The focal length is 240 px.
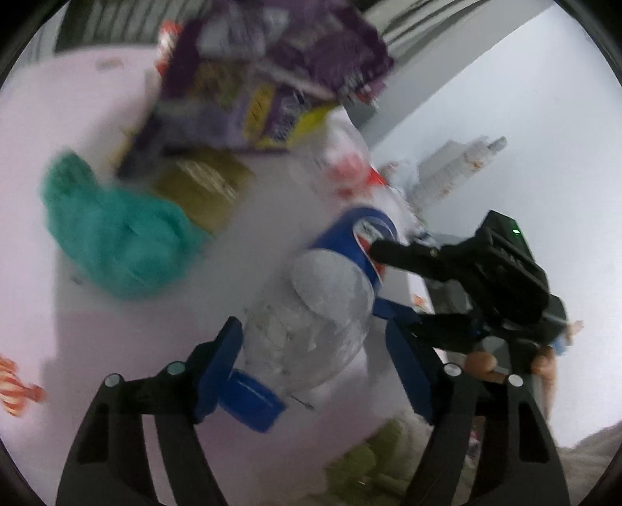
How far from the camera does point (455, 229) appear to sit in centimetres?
150.7

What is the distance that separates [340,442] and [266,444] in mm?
61

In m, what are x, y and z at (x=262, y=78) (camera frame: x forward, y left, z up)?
(0.140, 0.036, 0.138)

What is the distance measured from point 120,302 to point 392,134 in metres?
1.537

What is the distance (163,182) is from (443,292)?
4.307 ft

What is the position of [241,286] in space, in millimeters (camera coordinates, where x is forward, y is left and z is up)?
(162, 48, -17)

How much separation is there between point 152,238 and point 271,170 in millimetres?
168

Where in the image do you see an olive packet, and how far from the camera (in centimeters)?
(202, 191), 14.4 centimeters

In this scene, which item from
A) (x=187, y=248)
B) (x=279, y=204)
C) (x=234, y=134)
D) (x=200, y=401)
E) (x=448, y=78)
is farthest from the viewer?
(x=448, y=78)

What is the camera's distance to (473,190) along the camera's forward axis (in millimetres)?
1354

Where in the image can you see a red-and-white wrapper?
(16, 389)

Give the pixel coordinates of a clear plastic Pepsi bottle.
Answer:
(311, 327)

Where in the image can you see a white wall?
[544,117]

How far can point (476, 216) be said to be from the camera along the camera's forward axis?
136.9 centimetres

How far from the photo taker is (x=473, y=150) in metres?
1.212

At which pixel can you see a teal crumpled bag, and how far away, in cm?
(117,241), 8.4 cm

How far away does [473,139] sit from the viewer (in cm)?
137.7

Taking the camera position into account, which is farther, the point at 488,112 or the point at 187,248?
the point at 488,112

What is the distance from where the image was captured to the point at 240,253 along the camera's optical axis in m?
0.173

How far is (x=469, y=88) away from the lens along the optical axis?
92.9cm

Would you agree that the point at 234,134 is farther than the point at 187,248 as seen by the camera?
Yes

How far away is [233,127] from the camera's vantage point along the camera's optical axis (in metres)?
0.173
